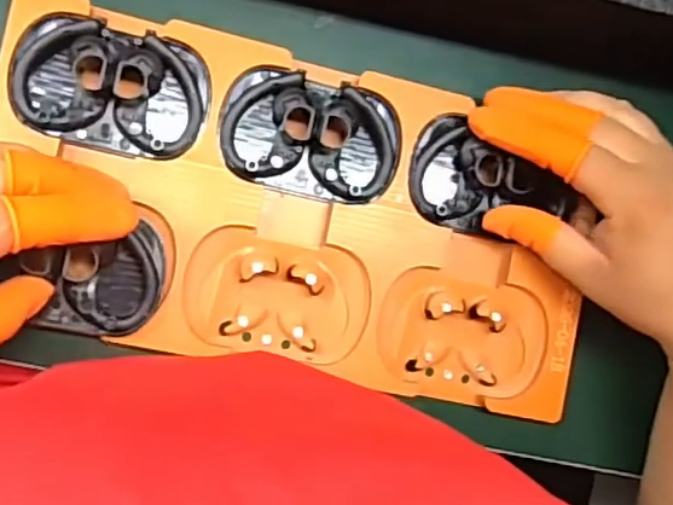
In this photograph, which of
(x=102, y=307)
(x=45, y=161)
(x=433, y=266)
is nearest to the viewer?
(x=45, y=161)

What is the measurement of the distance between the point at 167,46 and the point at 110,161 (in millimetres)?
61

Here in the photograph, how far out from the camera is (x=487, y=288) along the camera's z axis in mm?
374

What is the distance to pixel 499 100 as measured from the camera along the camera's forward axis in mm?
358

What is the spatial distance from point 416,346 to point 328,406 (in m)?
0.09

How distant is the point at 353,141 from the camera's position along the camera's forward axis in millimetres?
363

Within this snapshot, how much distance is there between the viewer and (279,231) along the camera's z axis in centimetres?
35.3

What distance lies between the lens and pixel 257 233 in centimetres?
35.0

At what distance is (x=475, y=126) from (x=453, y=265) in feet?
0.24

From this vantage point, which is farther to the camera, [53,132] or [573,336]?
[573,336]

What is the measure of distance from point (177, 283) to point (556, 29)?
0.24 metres

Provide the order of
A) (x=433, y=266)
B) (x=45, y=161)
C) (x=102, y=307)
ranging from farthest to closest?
(x=433, y=266)
(x=102, y=307)
(x=45, y=161)

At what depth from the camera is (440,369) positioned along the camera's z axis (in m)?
0.37

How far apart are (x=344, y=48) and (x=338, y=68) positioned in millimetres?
14

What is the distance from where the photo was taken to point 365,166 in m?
0.36

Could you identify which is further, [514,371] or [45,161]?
[514,371]

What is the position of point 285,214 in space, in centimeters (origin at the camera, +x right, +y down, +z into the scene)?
(-2.6, -1.9, 35.3)

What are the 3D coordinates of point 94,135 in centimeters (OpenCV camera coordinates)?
(-11.6, -5.6, 33.5)

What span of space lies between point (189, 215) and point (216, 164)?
0.090 ft

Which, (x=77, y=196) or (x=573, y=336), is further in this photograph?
(x=573, y=336)

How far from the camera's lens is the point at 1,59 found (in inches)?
12.57

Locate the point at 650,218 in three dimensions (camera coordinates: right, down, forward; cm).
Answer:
(13.6, -1.5, 30.7)

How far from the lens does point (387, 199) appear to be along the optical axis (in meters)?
0.36
